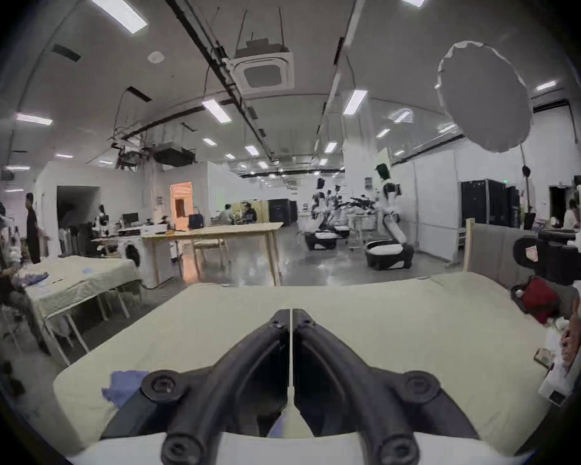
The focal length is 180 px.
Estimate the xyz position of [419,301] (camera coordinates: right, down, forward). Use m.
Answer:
(0.637, 0.342, 0.707)

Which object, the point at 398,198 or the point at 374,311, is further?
the point at 398,198

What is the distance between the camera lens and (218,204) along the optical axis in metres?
7.01

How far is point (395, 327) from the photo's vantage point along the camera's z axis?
0.57m

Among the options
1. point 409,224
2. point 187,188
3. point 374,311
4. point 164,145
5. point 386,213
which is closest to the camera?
point 374,311

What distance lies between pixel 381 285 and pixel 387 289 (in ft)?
0.18

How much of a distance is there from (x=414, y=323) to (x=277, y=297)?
68.4cm

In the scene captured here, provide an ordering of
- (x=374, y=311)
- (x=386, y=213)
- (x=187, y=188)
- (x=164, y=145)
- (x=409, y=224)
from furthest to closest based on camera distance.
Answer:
(x=187, y=188) → (x=164, y=145) → (x=409, y=224) → (x=386, y=213) → (x=374, y=311)

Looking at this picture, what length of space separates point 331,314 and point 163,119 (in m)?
5.70

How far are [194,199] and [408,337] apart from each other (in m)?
7.47

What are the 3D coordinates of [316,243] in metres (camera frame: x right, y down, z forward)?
(0.543, 0.226, 3.741)

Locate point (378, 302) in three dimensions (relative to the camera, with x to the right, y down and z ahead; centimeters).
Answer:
(42.9, 34.5, 78.4)

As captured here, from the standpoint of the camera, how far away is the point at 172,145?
15.904 ft

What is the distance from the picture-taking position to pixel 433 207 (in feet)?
7.87

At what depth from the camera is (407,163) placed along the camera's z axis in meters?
2.92

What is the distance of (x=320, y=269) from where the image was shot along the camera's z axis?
2681mm

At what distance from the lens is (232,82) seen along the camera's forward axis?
2717mm

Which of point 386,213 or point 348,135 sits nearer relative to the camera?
point 386,213

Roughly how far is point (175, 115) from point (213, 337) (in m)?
5.27

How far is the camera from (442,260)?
2.27 metres

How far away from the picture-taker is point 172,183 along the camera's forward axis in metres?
6.39

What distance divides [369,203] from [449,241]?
1.51 meters
